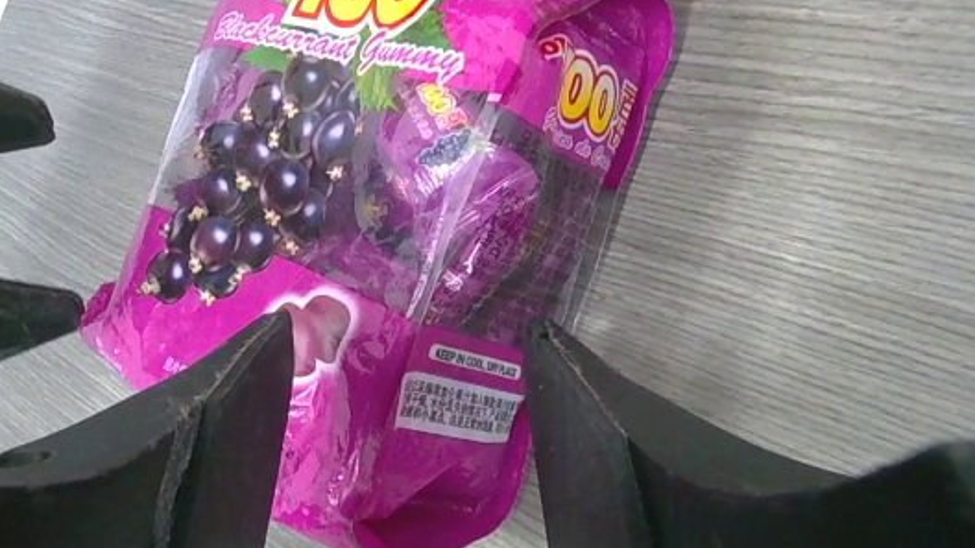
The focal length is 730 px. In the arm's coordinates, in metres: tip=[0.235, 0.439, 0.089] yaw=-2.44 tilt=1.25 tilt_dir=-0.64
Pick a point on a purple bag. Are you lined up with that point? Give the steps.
Purple bag: pixel (390, 152)
Going straight down, the gripper lands at: (429, 346)
Error right in the image ≈ -0.006 m
Error up in the image ≈ 0.044 m
Image right, in the arm's axes = (cos(yaw), sin(yaw)) = (cos(-2.44), sin(-2.44)) = (-0.764, -0.645)
Image up, in the arm's axes = (-sin(yaw), cos(yaw)) = (0.645, -0.764)
Move = error right × image right + error up × image up = -0.006 × (-0.764, -0.645) + 0.044 × (0.645, -0.764) = (0.033, -0.030) m
New position = tip + move = (0.235, 0.439) + (0.033, -0.030) = (0.268, 0.409) m
Distance to move = √(0.033² + (-0.030)²) = 0.045 m
Lined up (within 0.02 m)? 0.045 ≥ 0.02, so no
